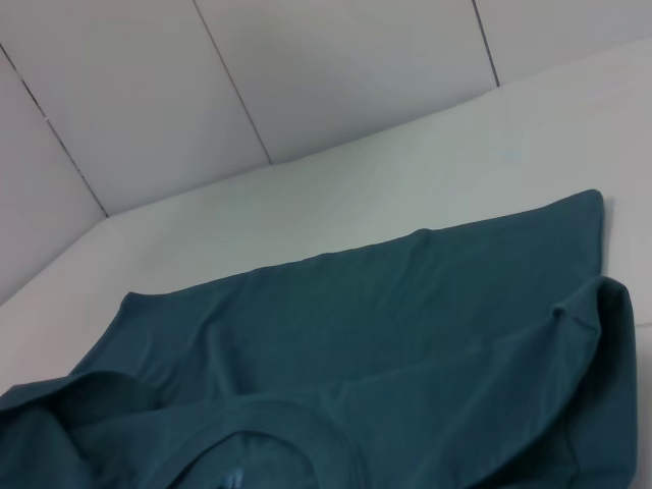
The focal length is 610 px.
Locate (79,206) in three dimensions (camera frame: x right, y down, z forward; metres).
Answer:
(-0.484, -0.079, 1.197)

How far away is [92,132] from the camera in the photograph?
3.782 feet

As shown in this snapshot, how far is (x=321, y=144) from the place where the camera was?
1.023 meters

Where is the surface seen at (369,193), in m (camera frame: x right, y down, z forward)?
(0.046, -0.067, 0.755)

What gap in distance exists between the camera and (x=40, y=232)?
1106 millimetres

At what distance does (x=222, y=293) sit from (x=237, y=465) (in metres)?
0.280

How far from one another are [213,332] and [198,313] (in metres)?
0.063

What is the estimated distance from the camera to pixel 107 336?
2.249 ft

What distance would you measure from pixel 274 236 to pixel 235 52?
386 millimetres

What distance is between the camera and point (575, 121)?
26.80 inches

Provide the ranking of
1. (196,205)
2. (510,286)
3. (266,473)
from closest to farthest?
(266,473) → (510,286) → (196,205)

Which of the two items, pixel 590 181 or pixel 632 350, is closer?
pixel 632 350

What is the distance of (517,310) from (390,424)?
0.125 metres

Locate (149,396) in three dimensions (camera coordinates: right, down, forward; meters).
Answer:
(-0.155, 0.127, 0.530)

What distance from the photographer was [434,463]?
333 mm

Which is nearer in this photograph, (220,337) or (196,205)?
(220,337)

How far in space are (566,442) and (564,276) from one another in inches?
6.88

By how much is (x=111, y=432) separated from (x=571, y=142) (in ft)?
1.684

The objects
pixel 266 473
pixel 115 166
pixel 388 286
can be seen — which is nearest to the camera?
pixel 266 473

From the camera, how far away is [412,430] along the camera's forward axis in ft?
1.190

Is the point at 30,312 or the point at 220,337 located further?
the point at 30,312

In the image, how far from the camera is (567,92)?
77.3 centimetres

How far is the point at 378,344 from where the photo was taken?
461 millimetres
